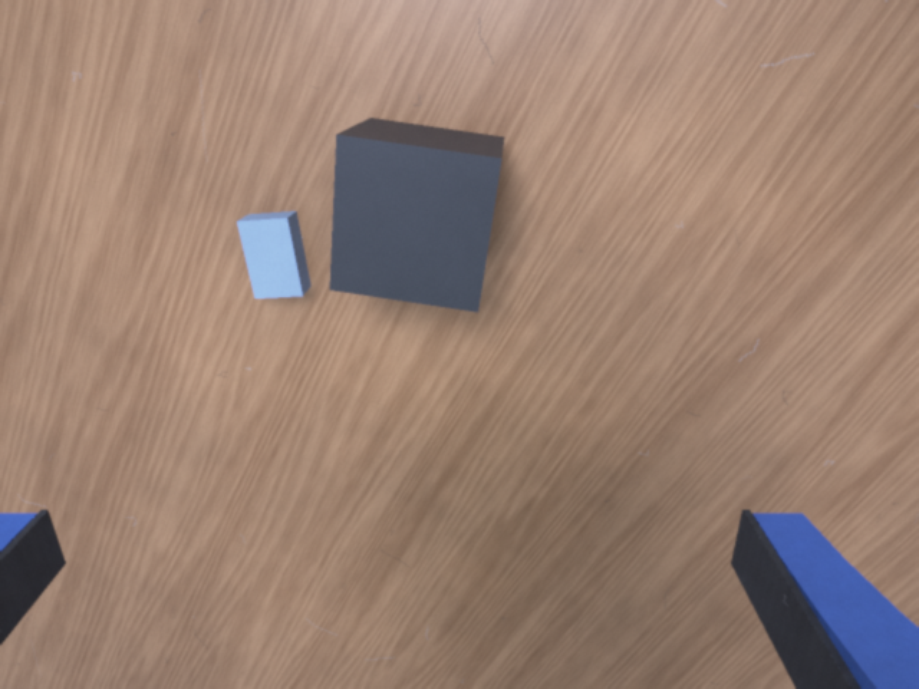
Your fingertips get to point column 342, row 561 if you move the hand 4.3 cm left, 13.9 cm down and 14.4 cm forward.
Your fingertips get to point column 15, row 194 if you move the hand 14.3 cm left, 1.6 cm up and 14.9 cm forward.
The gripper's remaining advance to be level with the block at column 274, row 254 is 13.3 cm.
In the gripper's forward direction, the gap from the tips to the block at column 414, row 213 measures 9.8 cm.
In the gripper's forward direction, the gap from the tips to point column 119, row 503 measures 15.0 cm.
